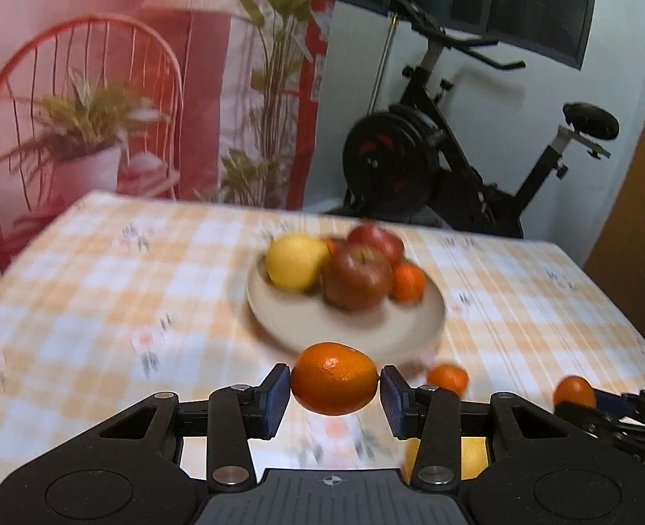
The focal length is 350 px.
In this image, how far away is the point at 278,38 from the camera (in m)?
0.74

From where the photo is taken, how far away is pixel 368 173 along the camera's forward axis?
1.48 meters

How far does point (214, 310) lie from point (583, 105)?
3.584 feet

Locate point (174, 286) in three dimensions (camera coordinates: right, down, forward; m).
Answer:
(-0.153, 0.023, 0.339)

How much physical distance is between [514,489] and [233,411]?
72mm

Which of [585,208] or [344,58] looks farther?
[344,58]

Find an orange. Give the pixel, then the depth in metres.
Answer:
(334, 379), 0.138 metres

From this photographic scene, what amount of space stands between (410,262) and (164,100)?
556mm

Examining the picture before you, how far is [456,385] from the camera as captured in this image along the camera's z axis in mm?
248

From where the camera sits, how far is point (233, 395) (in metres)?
0.10

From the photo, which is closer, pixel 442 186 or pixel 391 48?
pixel 442 186

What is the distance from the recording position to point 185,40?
54.4 cm

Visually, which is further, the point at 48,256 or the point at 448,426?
the point at 48,256

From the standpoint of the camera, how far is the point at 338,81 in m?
1.41

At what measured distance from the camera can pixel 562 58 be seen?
3.336 feet

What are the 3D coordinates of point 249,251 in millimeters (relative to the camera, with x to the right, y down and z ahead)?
(-88, -14, 412)

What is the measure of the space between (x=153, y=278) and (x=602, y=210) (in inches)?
58.67

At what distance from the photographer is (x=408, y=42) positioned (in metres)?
1.42
